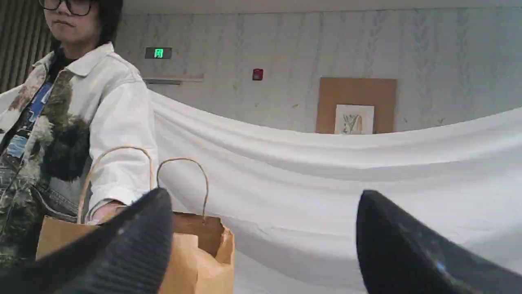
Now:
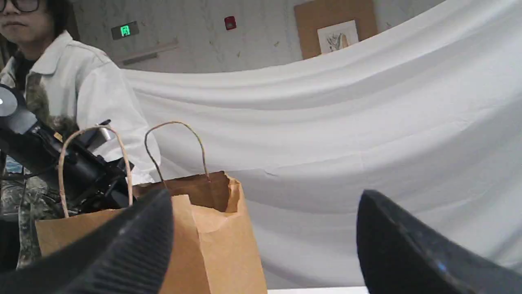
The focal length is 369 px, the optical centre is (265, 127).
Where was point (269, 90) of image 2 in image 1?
[279, 150]
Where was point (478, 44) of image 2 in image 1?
[492, 168]
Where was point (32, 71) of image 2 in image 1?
[66, 68]
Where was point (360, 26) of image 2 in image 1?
[377, 113]
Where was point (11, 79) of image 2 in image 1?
[44, 70]
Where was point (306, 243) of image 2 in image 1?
out of view
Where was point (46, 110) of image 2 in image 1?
[65, 107]
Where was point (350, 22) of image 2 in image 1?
[369, 107]
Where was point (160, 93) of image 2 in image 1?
[175, 121]
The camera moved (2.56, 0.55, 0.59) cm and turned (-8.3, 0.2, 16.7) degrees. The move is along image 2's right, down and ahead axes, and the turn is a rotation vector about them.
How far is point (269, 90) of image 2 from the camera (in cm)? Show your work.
Same point in image 1: (279, 150)
Lens distortion: small
Without the rotation = (279, 150) rotated by (8.3, -0.2, -16.7) degrees = (276, 92)
Shift in x = 276 - 269 = 7 px, too small to triangulate
Estimated depth ≈ 128.9 cm
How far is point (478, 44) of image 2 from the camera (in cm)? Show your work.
Same point in image 1: (492, 168)
Lens distortion: small
Without the rotation = (492, 168) rotated by (8.3, -0.2, -16.7) degrees = (486, 48)
Shift in x = 486 - 478 = 8 px, too small to triangulate
Estimated depth ≈ 105.6 cm
